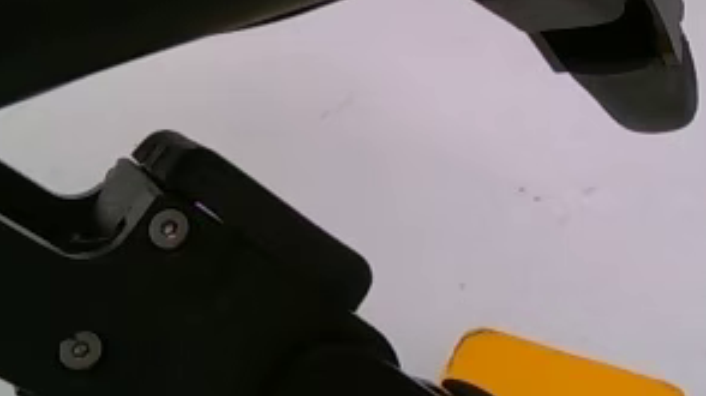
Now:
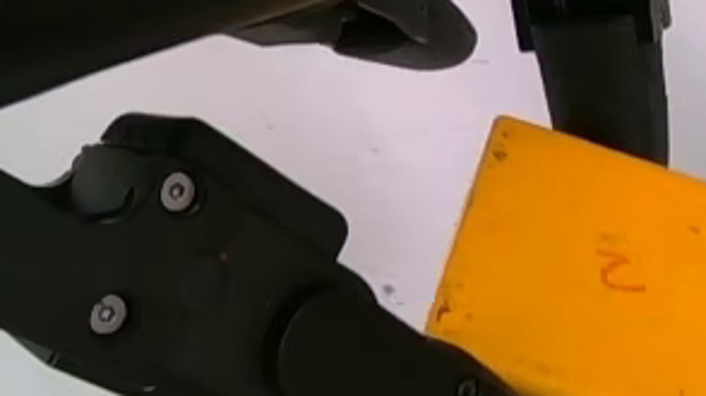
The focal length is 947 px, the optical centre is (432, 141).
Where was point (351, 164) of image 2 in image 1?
out of view
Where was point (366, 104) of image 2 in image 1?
out of view
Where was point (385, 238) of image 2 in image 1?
out of view
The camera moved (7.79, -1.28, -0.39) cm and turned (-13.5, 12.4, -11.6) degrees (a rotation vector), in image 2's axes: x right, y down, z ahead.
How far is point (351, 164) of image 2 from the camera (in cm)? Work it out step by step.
Match in image 1: out of view, so can't triangulate
Estimated depth ≈ 29.4 cm
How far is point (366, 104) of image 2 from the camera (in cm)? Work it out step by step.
Match in image 1: out of view, so can't triangulate
Estimated depth ≈ 31.0 cm
